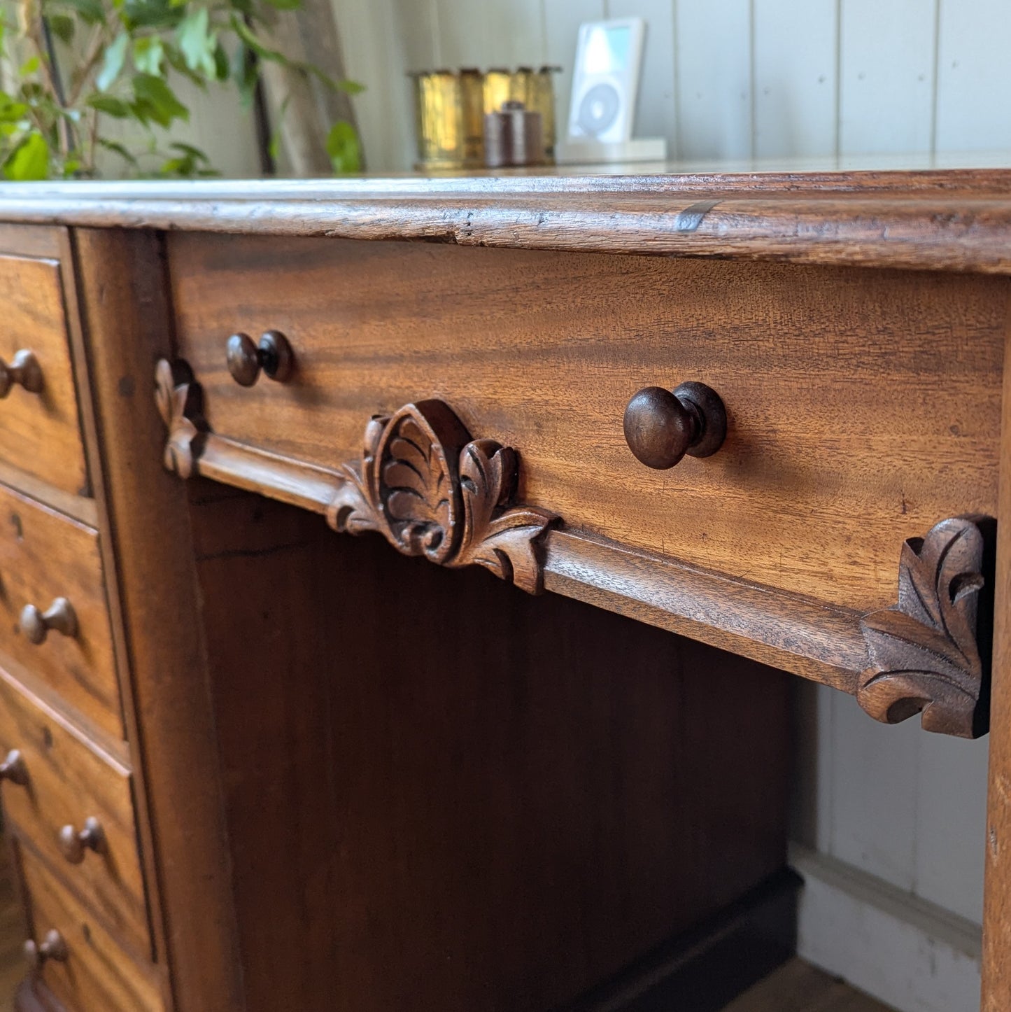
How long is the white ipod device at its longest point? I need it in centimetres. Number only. 10.7
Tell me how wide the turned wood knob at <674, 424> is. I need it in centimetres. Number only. 3.1
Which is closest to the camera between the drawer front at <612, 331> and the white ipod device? drawer front
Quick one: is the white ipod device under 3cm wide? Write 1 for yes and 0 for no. 0
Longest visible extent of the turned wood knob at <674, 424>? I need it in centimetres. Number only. 4.6
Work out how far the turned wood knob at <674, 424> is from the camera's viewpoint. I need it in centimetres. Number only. 76.5
